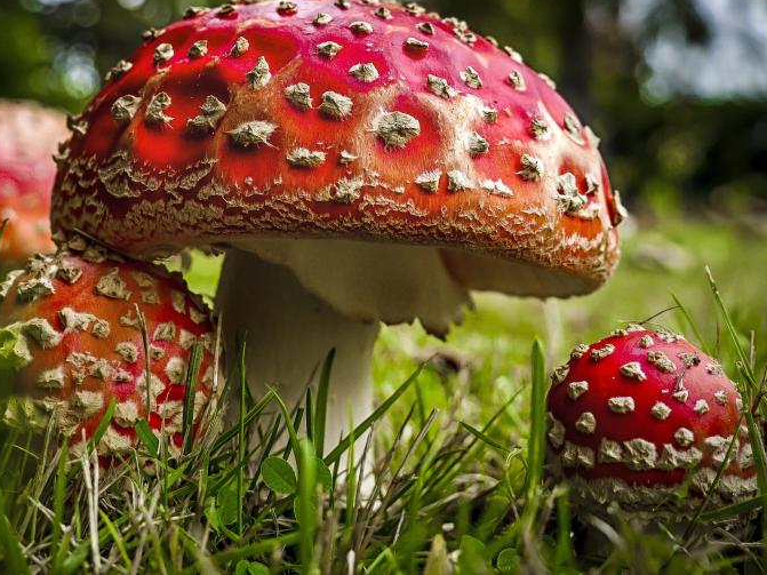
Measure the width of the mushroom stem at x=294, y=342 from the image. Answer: Approx. 0.033 meters.
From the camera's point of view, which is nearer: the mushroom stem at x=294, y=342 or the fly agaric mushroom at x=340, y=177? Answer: The fly agaric mushroom.
